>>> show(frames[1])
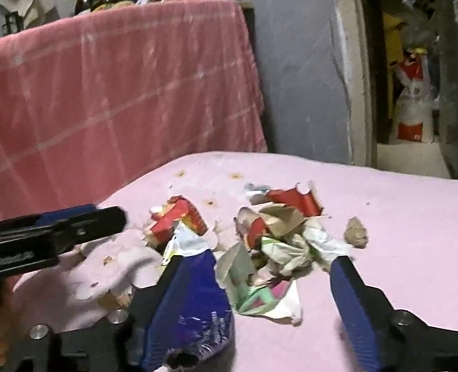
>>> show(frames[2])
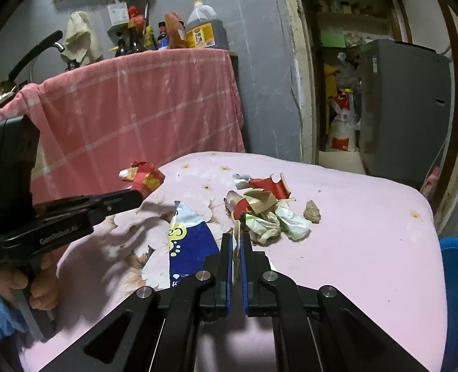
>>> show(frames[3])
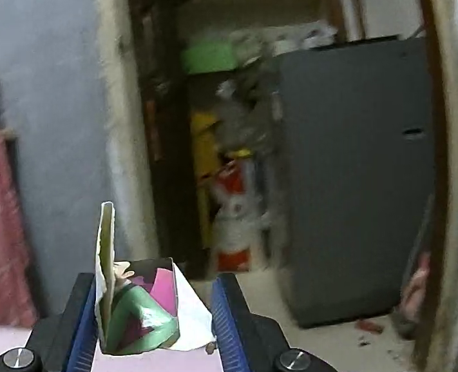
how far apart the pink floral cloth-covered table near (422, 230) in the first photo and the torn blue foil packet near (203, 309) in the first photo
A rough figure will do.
17 centimeters
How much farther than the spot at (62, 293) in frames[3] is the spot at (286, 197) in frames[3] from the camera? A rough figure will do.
37 centimeters
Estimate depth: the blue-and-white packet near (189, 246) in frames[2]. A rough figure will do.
16 centimeters
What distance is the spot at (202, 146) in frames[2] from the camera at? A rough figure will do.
50 centimeters
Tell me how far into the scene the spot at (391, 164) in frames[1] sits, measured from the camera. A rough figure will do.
120 centimeters
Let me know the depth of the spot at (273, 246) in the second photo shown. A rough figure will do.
16 centimeters
